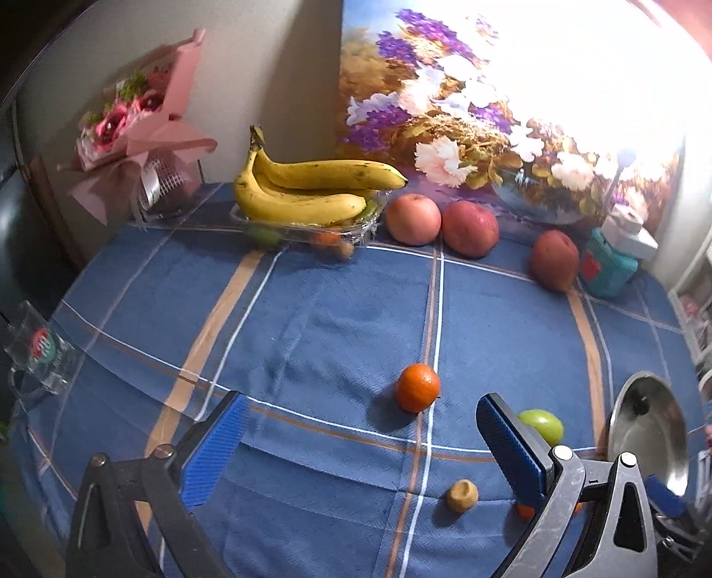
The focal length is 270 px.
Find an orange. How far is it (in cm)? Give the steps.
Position in the image: (418, 384)
Opposite edges: (399, 405), (433, 371)
Size in pixels = sqrt((433 - 399)^2 + (405 - 371)^2) = 48 px
Real size: about 3.8 cm
Distance = focal length * real size / size in pixels = 270 * 3.8 / 48 = 21.4 cm
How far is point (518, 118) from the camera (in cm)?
24.6
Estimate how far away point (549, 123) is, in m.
0.23
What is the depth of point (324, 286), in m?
0.30
